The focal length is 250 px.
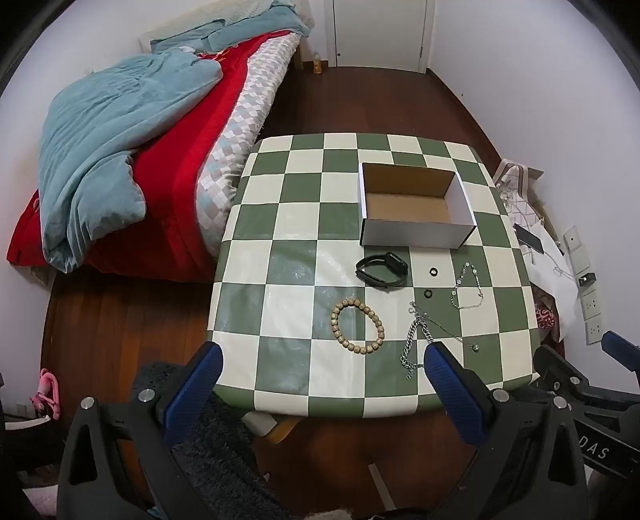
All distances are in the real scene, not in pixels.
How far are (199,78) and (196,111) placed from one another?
17.6 cm

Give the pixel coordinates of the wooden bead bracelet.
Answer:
(357, 327)

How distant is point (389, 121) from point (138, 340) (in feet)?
5.742

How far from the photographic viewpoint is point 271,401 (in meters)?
0.303

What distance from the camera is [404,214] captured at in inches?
16.40

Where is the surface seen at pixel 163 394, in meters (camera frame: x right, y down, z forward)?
(-0.055, 0.043, 0.065)

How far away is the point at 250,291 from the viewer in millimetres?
374

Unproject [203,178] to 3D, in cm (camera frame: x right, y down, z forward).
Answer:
(-25.7, -20.1, 45.9)

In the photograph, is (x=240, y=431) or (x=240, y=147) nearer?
(x=240, y=431)

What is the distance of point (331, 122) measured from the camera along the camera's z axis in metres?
1.267

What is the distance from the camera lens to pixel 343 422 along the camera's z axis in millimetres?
653

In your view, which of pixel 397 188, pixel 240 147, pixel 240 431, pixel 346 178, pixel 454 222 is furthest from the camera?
pixel 240 147

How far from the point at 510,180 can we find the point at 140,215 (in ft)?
3.822

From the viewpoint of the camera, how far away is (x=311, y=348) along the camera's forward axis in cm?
33.3

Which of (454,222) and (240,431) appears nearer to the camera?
(240,431)

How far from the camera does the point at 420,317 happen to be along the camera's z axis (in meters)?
0.342

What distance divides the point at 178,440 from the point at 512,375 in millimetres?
441

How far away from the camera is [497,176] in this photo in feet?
2.336
